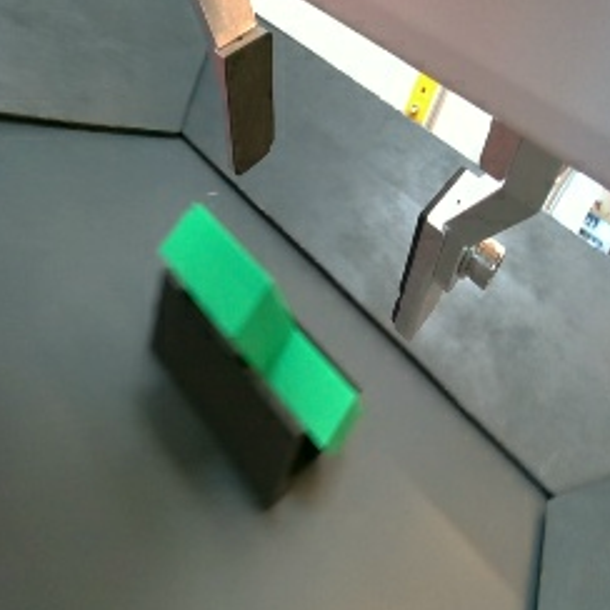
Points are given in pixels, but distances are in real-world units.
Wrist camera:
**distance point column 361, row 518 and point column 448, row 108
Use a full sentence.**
The estimated distance from point column 448, row 108 to point column 361, row 518 is 0.464 m.

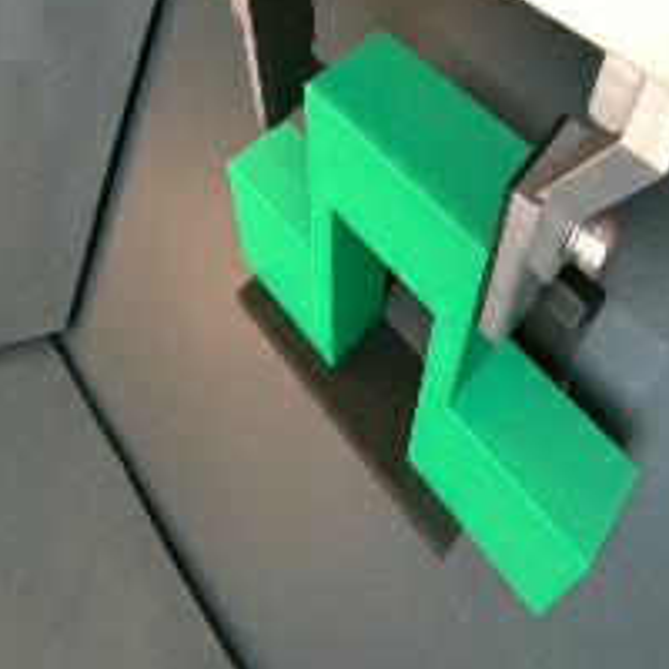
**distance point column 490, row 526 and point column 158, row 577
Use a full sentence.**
The estimated distance from point column 158, row 577 to point column 490, row 526 is 0.221 m.

